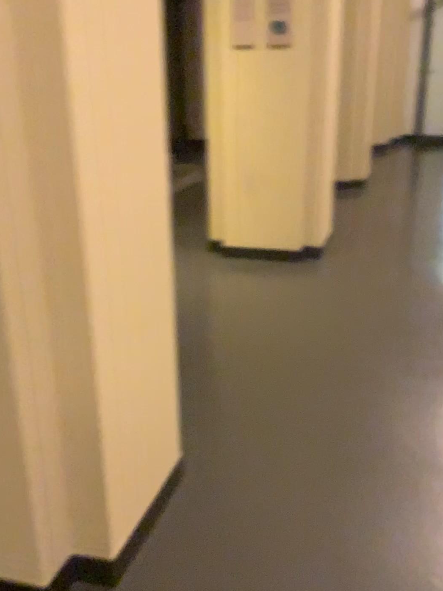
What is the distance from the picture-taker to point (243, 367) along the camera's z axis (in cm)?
321

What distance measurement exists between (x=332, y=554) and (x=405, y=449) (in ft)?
2.18

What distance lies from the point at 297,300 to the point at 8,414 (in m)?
2.59

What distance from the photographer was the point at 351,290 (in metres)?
4.20

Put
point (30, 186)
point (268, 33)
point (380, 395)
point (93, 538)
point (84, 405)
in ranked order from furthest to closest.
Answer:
point (268, 33), point (380, 395), point (93, 538), point (84, 405), point (30, 186)

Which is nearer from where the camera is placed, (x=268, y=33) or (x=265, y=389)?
(x=265, y=389)

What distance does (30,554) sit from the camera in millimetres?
1785

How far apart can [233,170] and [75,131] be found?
10.3ft

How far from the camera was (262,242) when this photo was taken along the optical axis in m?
4.76

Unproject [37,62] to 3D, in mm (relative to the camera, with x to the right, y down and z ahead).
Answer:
(-388, -490, 1474)

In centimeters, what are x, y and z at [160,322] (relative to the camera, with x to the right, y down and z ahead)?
(-18, 8, 209)

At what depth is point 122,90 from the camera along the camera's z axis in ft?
6.00

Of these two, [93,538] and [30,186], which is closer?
[30,186]

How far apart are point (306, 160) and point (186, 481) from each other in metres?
2.78

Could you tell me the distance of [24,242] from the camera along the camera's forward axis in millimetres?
1544

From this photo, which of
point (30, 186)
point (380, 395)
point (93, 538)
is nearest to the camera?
point (30, 186)

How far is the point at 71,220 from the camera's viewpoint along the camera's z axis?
1.63 meters

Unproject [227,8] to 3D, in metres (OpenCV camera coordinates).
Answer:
(0.04, -1.79, 4.33)

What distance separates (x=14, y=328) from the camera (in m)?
1.61

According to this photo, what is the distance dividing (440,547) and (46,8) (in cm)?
178

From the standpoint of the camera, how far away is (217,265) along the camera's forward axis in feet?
15.4

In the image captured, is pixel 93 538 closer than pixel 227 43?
Yes

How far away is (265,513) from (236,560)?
9.4 inches
